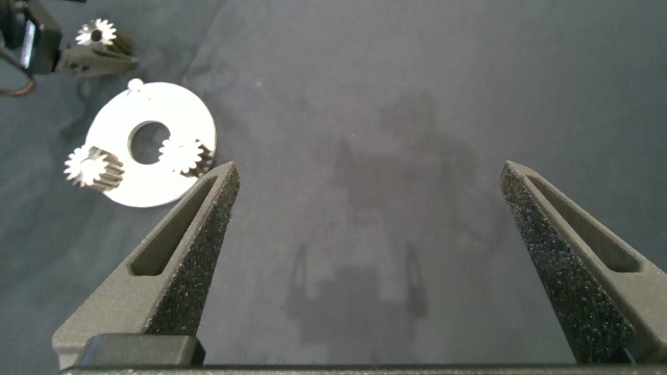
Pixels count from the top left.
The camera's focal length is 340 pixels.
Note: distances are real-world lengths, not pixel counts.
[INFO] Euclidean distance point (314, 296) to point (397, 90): 0.235 meters
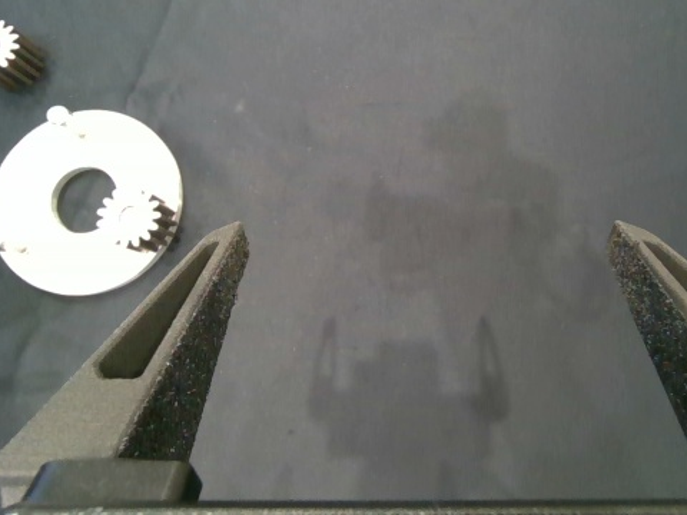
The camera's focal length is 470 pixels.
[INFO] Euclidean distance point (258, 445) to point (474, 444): 0.146 meters
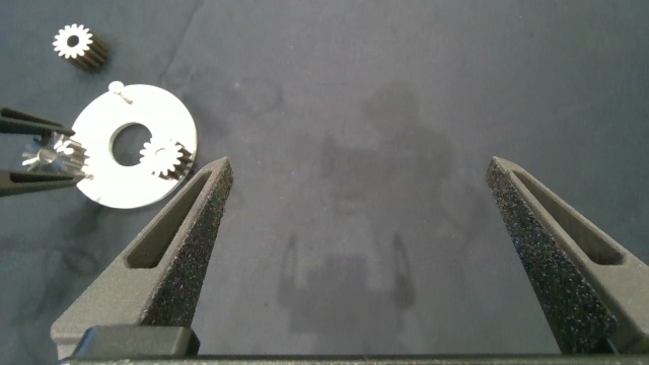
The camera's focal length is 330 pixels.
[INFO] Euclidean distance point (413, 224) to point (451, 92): 0.151 meters
